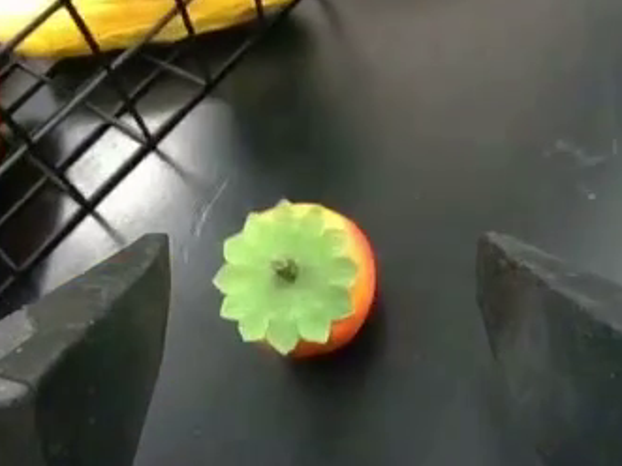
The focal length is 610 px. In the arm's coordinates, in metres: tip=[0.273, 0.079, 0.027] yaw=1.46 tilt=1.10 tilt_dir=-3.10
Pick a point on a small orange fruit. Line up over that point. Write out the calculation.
Small orange fruit: pixel (295, 277)
Going straight down, the gripper lands at: (345, 299)
Offset right in the picture ≈ -0.010 m
Offset up in the picture ≈ 0.005 m
Picture right, in the arm's axes = (cos(yaw), sin(yaw)) = (cos(1.46), sin(1.46)) = (0.111, 0.994)
Picture up, in the arm's axes = (-sin(yaw), cos(yaw)) = (-0.994, 0.111)
Move = offset right × picture right + offset up × picture up = -0.010 × (0.111, 0.994) + 0.005 × (-0.994, 0.111) = (-0.006, -0.009) m
Goal = tip + move = (0.273, 0.079) + (-0.006, -0.009) = (0.267, 0.070) m
Distance to move = √((-0.006)² + (-0.009)²) = 0.011 m
Lined up to begin with (within 0.02 m)? 0.011 < 0.02, so yes
